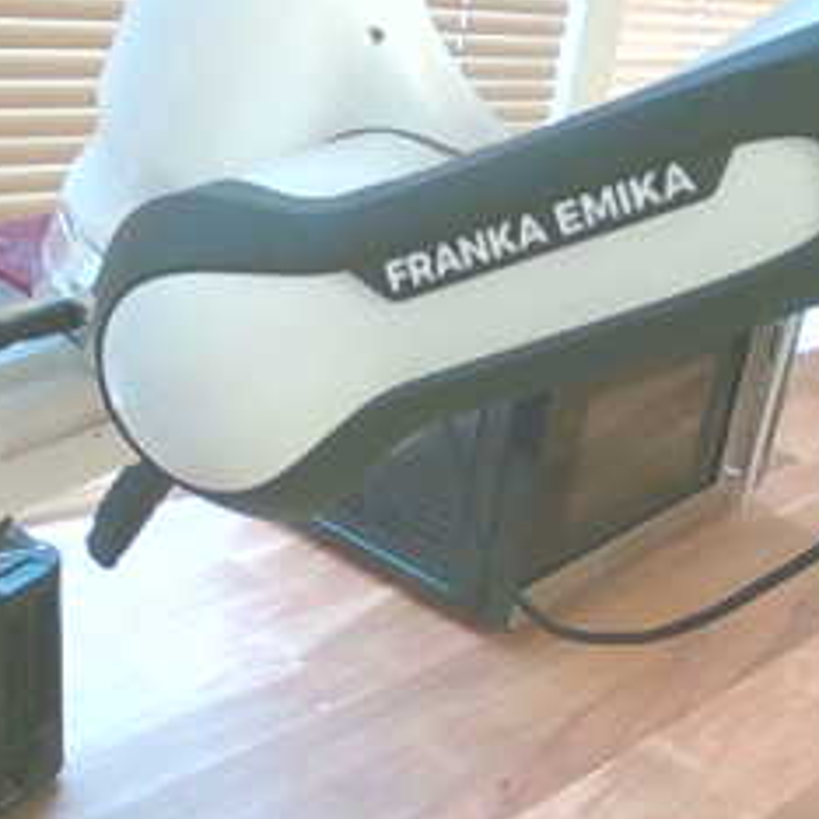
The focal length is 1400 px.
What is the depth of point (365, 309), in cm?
36.1
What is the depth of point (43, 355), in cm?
51.3
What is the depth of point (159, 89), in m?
0.449
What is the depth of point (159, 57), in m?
0.445
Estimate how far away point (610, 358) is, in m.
0.349
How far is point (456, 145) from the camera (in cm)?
44.7
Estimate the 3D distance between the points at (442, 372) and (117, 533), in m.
0.357
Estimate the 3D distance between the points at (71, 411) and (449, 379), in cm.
22.9
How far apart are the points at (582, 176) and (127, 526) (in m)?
0.399
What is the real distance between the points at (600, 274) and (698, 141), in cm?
3.9
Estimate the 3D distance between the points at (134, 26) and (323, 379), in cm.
16.2
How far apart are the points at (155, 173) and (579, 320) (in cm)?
18.9
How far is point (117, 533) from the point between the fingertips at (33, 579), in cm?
4.4
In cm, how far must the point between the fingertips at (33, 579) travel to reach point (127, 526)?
5.0
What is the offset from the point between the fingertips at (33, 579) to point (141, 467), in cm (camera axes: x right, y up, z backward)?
5.3, 5.2, 0.9
